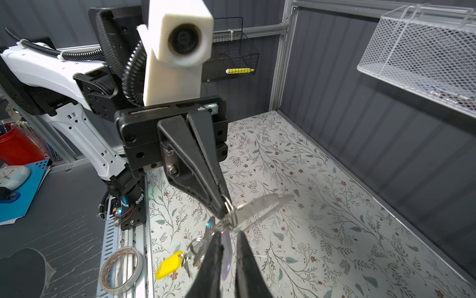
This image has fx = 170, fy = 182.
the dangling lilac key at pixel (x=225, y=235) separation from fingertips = 0.5 centimetres
